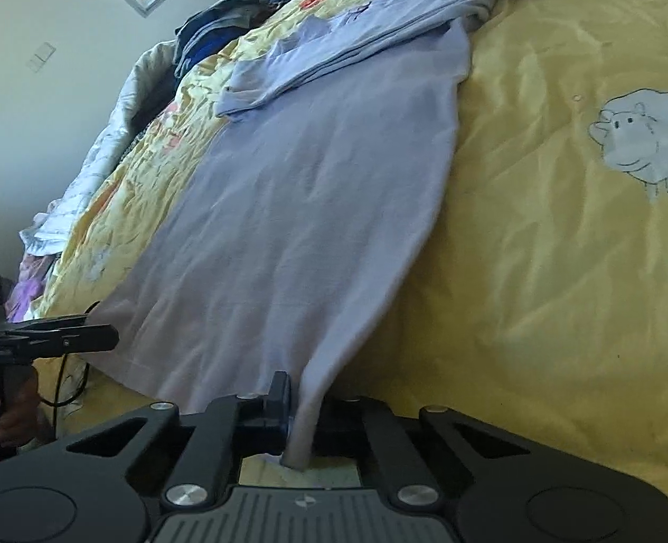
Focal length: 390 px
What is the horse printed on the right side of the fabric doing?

The animal printed there looks like a sheep, not a horse, and it is just standing.

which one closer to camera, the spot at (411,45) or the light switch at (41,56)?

The nearer to the camera, of the spot at (411,45) and the light switch at (41,56), is the spot at (411,45).

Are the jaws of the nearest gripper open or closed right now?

They look closed, pinching the edge of the pale cloth.

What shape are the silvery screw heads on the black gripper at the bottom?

Round

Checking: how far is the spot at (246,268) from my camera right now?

In this image, the depth of the spot at (246,268) is roughly 23.3 cm.

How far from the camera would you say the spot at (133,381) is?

Seen from the camera, the spot at (133,381) lies at a depth of 23.5 cm.

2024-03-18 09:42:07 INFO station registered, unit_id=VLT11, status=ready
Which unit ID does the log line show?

VLT11

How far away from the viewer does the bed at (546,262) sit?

The bed at (546,262) is at a depth of 13.1 cm.

